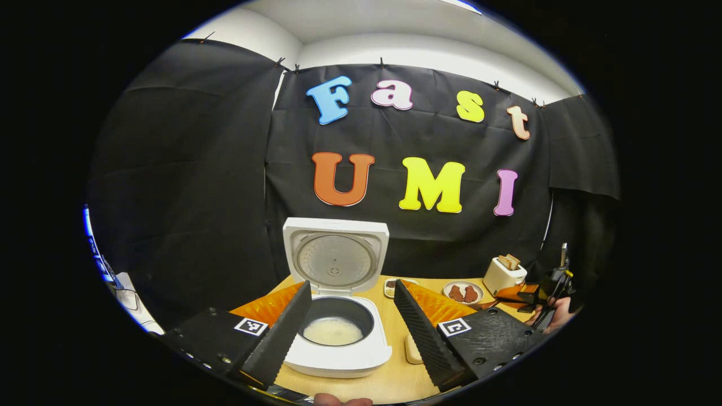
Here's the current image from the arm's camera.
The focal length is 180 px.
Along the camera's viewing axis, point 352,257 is 40.5 cm out.
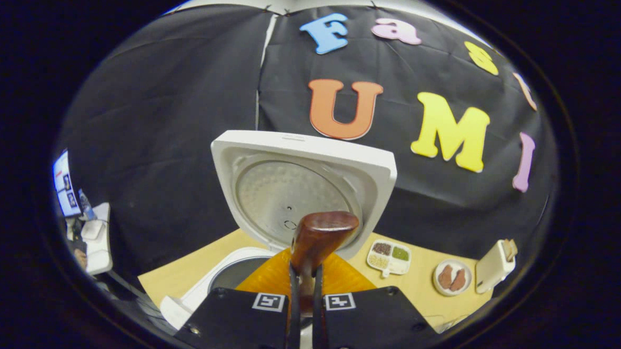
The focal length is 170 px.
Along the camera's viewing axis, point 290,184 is 20.0 cm out.
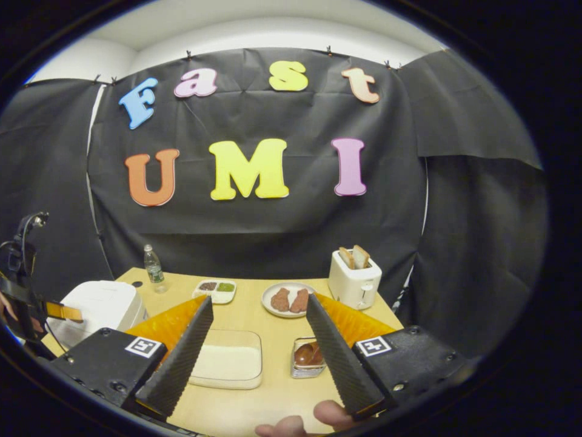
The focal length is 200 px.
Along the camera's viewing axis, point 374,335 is 8.0 cm out.
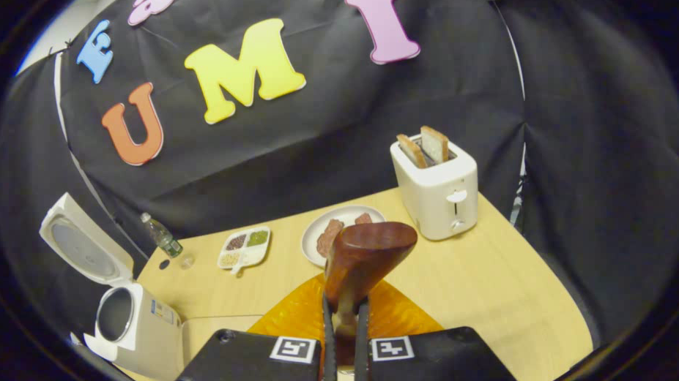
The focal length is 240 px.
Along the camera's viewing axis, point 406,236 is 7.7 cm out.
